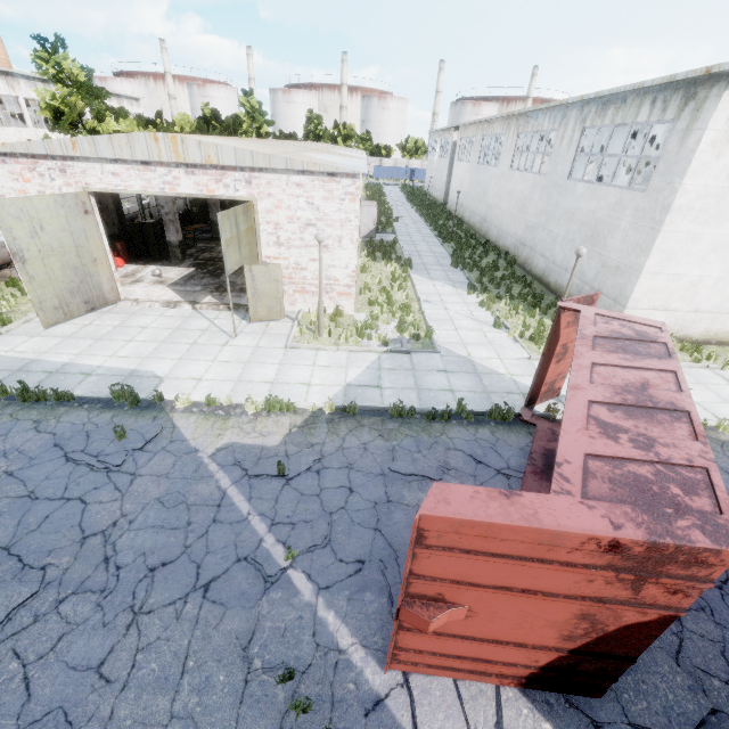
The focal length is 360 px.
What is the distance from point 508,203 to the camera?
2392cm

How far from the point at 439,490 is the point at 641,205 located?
14381mm

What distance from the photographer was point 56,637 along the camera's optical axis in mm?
4816

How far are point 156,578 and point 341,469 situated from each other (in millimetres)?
3513

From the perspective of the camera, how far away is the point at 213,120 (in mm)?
45250

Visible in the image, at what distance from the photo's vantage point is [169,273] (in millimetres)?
17156

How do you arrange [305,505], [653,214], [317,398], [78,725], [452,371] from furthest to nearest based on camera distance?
[653,214], [452,371], [317,398], [305,505], [78,725]

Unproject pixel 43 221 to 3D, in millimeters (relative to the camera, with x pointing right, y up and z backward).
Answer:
(-9862, 4397, -11211)

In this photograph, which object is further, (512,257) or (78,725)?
(512,257)

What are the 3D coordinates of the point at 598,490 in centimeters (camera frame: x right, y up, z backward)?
(221, -119, -344)

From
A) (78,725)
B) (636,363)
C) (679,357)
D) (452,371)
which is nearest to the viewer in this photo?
(78,725)

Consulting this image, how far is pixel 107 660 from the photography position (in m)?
4.64

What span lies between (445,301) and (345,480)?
1111 cm

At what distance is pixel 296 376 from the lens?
10461 millimetres

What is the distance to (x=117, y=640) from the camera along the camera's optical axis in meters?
4.82

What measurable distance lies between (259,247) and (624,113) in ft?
47.3

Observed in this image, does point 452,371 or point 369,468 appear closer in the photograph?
point 369,468

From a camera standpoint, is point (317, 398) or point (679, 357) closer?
point (317, 398)

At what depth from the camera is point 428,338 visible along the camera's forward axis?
1296 centimetres

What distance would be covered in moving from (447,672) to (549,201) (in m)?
20.5

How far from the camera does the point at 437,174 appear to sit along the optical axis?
47.1 m

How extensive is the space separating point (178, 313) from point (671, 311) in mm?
18026

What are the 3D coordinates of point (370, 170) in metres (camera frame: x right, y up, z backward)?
(1.34, 41.56, -78.00)
